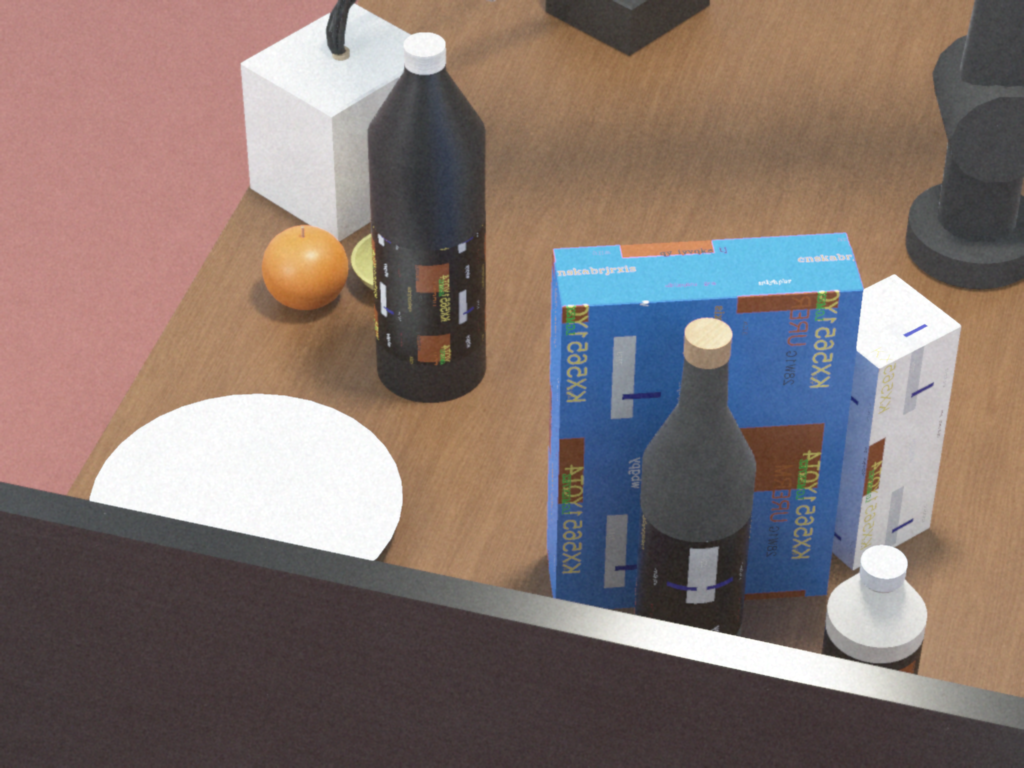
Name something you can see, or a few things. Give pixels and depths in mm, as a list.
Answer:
- bottle [697, 498]: 1717 mm

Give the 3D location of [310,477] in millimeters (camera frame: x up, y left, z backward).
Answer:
(-71, 154, -1997)

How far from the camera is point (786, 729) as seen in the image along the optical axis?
128.4cm

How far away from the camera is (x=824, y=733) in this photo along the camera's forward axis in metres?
1.278

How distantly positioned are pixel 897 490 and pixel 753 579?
0.124 metres

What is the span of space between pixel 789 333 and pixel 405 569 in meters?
0.502

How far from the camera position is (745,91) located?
238.1 cm

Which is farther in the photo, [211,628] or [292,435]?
[292,435]

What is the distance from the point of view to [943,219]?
2175mm

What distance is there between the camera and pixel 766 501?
184.1cm

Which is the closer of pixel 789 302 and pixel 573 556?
pixel 789 302

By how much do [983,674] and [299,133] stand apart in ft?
2.393

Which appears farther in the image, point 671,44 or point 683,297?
point 671,44

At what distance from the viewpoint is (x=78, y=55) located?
3482 millimetres

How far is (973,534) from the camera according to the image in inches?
77.16

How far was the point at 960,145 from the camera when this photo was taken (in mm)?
2079

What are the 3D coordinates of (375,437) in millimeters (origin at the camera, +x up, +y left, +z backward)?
(-41, 105, -2005)

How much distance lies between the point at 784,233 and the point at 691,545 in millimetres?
549
